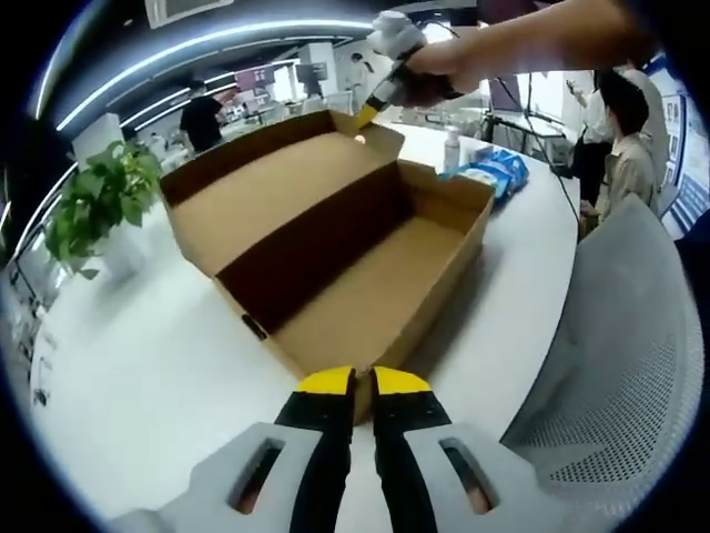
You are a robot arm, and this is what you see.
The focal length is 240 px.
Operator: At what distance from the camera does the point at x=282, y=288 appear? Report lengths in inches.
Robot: I'd say 9.7 inches.
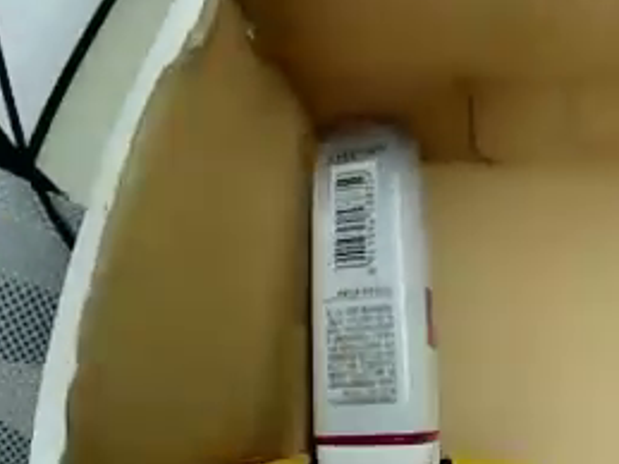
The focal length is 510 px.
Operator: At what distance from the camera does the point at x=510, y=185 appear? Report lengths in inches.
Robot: I'd say 5.7 inches.
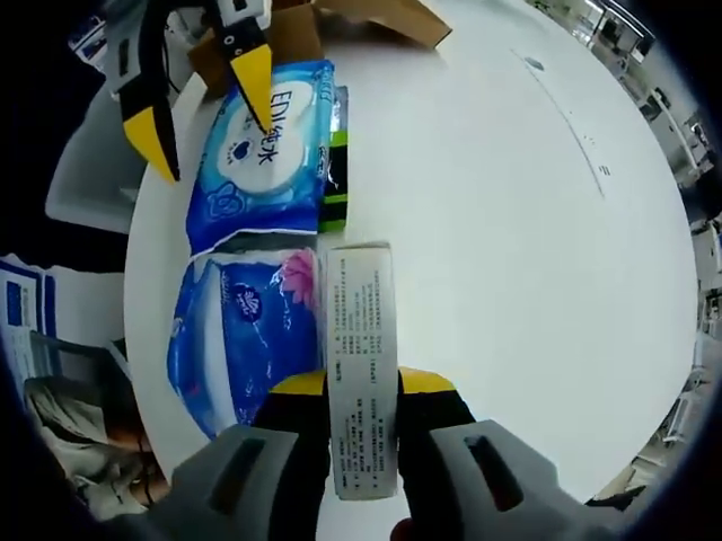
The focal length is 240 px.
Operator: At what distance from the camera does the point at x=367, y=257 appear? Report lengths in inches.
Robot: I'd say 3.8 inches.
